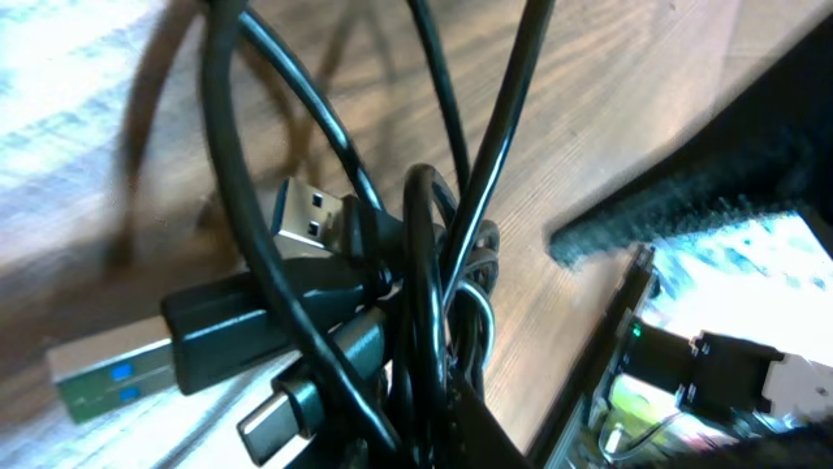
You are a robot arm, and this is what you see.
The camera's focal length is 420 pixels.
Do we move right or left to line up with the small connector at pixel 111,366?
Left.

